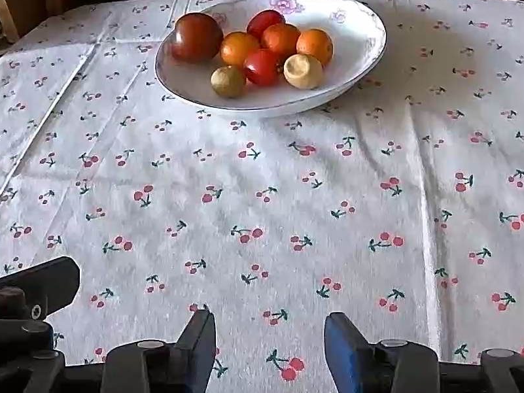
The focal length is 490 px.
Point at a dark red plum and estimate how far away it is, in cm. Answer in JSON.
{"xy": [197, 37], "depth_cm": 37.1}
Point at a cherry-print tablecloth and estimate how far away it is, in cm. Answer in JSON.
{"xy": [302, 203], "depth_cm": 29.5}
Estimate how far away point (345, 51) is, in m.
0.38
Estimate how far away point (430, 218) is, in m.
0.27
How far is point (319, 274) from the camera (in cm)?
25.9
